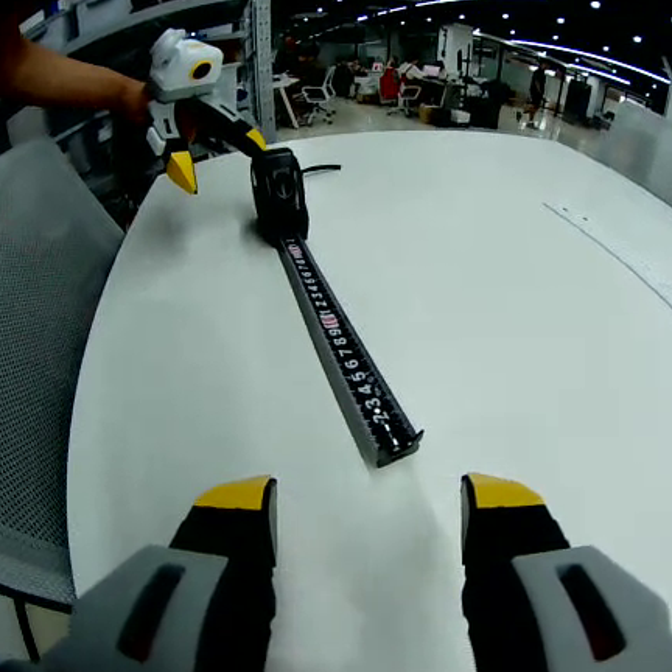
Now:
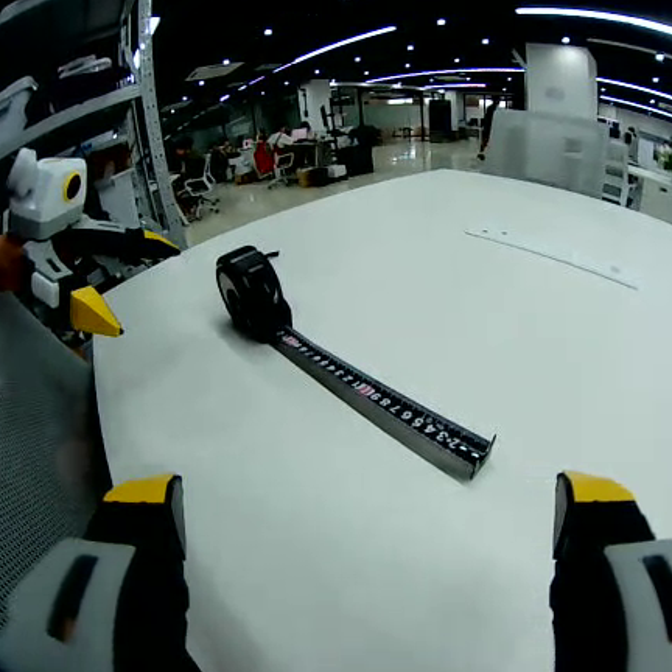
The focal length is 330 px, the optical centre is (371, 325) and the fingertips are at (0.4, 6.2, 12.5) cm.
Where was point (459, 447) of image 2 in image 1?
[383, 424]
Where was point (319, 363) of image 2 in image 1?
[306, 279]
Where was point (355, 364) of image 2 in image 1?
[336, 292]
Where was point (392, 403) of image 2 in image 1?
[346, 345]
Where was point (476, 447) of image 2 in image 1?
[400, 434]
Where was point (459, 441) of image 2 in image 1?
[387, 417]
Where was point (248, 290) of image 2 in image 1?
[266, 189]
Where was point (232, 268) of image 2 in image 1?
[261, 165]
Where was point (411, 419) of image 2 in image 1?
[353, 370]
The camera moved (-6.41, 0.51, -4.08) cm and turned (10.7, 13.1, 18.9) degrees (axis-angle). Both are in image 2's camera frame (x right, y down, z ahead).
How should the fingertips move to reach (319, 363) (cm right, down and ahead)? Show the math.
In image 1: (306, 279)
Lens distortion: small
With the camera's turn undone = (306, 279) rotated by (-10.7, -13.1, -18.9) degrees = (222, 377)
Shift in x = 222 - 319 = -97 px
Pixels from centre = 222 - 371 = -149 px
Depth = (focal length * move right - pixels from centre * move ahead) / shift = (330 * (-6.41) - (-149) * (-4.08)) / (-97) = (-2115.3 - 607.92) / (-97) = -2723.22 / (-97) = 28.1 cm
Right of the camera = (x - centre x) * depth / focal length = (319 - 371) * 28.1 / 330 = -4.4 cm
Down from the camera = (y - centre y) * depth / focal length = (363 - 325) * 28.1 / 330 = 3.2 cm
From the fingertips = (right, down, depth) - fingertips = (-4.4, 3.2, 28.1) - (0.4, 6.2, 12.5) = (-4.8, -3.0, 15.6) cm
Would the fingertips close on that exact spot? no
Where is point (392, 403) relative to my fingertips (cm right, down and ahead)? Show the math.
In image 1: (346, 345)
Lens distortion: small
With the camera's turn undone = (346, 345) rotated by (-10.7, -13.1, -18.9) degrees = (286, 430)
Shift in x = 286 - 392 = -106 px
Pixels from centre = 286 - 371 = -85 px
Depth = (focal length * move right - pixels from centre * move ahead) / shift = (330 * (-6.41) - (-85) * (-4.08)) / (-106) = (-2115.3 - 346.8) / (-106) = -2462.1 / (-106) = 23.2 cm
Right of the camera: about 1.6 cm
Down from the camera: about 5.7 cm
From the fingertips = (right, down, depth) - fingertips = (1.6, 5.7, 23.2) - (0.4, 6.2, 12.5) = (1.2, -0.5, 10.7) cm
Would the fingertips close on that exact spot? no
